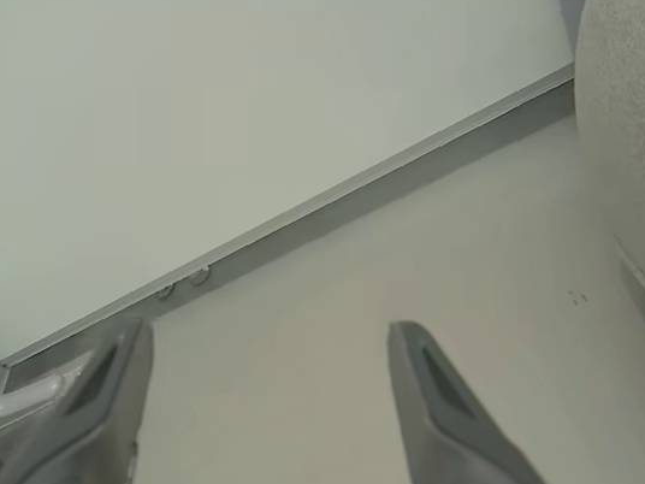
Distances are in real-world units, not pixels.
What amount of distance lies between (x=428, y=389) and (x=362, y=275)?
703mm

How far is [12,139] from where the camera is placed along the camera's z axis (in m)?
0.70

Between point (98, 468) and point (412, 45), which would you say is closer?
point (98, 468)

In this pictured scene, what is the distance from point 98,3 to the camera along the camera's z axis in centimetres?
63.1

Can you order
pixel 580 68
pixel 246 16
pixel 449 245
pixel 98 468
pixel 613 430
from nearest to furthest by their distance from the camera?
pixel 98 468
pixel 580 68
pixel 613 430
pixel 246 16
pixel 449 245

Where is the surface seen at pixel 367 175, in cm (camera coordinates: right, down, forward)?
(5.8, -8.7, 81.0)

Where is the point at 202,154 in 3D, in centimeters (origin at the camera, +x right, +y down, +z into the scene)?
(-15.1, -11.1, 75.6)

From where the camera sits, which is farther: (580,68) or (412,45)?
(412,45)

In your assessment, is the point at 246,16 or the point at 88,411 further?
the point at 246,16

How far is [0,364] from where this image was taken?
3.133ft

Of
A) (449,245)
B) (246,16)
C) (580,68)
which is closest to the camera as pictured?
(580,68)

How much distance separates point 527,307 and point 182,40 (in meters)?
0.47

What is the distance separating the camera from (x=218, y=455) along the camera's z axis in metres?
0.70

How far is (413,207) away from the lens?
2.739 ft

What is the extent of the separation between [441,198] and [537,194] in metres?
0.12

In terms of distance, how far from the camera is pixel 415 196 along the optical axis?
84.7 cm

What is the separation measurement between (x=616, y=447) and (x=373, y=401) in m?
0.24

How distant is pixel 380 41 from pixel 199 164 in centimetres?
25.8

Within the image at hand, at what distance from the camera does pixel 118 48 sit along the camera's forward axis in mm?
661

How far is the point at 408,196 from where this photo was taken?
85.4cm

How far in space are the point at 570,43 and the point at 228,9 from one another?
1.271ft

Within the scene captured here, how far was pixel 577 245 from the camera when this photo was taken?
66.7cm

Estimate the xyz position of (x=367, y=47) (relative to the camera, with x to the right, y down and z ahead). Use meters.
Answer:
(0.048, -0.214, 0.705)
